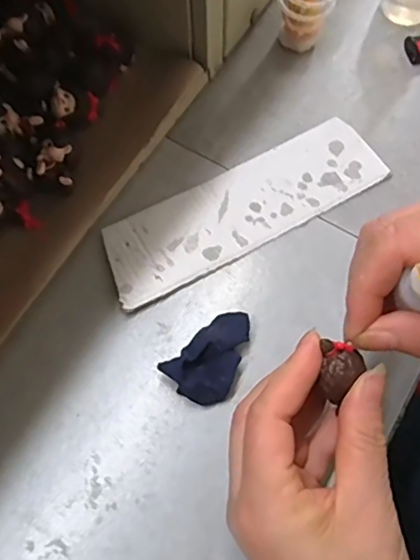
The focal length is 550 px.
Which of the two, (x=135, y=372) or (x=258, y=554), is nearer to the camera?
(x=258, y=554)

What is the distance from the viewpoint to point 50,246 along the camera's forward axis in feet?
1.046

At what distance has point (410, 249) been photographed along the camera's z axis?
0.694 feet

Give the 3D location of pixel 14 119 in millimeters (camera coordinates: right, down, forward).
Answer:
(-114, -93, 334)

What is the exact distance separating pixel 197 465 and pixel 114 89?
0.786 ft

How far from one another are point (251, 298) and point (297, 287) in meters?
0.028

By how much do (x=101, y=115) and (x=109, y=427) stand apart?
0.192m

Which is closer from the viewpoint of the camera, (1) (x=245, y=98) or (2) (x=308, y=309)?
(2) (x=308, y=309)

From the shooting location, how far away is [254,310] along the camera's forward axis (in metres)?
0.312

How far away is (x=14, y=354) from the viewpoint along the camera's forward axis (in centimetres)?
29.8

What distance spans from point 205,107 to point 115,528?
0.265m

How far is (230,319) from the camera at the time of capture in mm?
298

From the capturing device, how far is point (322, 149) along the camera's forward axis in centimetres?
35.7

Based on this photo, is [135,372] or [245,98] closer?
[135,372]

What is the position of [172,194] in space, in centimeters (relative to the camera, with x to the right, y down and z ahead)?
(-2.3, -5.2, 34.4)

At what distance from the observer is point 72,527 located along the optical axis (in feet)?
0.860

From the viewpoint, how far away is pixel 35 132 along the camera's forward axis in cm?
33.4

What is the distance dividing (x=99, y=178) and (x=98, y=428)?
148 millimetres

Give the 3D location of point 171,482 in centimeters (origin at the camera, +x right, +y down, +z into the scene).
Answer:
(-1.9, 10.3, 27.2)

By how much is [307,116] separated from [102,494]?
0.268 m

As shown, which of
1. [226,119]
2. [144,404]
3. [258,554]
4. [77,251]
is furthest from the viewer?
[226,119]

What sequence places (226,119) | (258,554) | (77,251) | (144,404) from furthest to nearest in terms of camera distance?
(226,119) > (77,251) > (144,404) > (258,554)

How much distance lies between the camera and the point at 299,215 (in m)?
0.338
